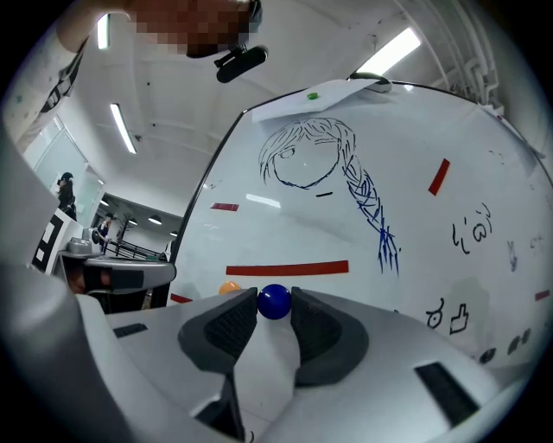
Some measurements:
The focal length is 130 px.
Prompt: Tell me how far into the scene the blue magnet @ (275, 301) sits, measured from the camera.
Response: The distance between the camera and the blue magnet @ (275, 301) comes out to 10.0 centimetres.

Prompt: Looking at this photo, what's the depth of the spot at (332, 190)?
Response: The photo places the spot at (332, 190) at a depth of 13.3 centimetres.

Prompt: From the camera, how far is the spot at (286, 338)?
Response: The depth of the spot at (286, 338) is 9.0 centimetres.

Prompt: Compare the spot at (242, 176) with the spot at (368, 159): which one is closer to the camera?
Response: In the comparison between the spot at (242, 176) and the spot at (368, 159), the closer to the camera is the spot at (368, 159).

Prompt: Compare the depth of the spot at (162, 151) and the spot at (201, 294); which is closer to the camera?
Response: Between the spot at (162, 151) and the spot at (201, 294), the lens is nearest to the spot at (201, 294).

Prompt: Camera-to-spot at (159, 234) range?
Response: Relative to the camera, the spot at (159, 234) sits at a depth of 360.5 centimetres.

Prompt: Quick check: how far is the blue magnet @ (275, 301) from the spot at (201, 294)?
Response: The actual distance between the blue magnet @ (275, 301) and the spot at (201, 294) is close to 10.7 centimetres.

